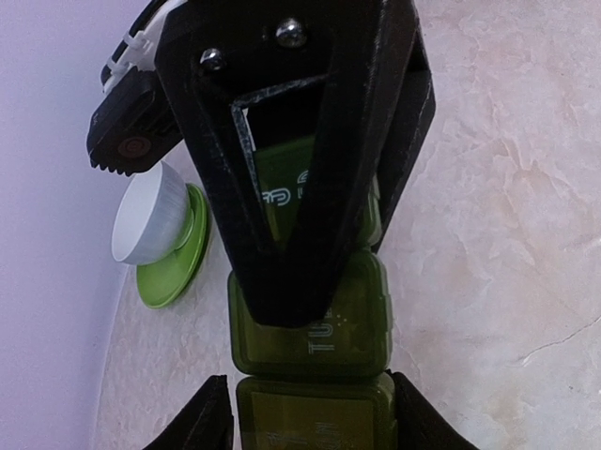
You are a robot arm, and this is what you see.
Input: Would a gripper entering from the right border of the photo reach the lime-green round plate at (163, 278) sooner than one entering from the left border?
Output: No.
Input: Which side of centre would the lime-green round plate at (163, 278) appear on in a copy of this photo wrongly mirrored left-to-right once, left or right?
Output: Right.
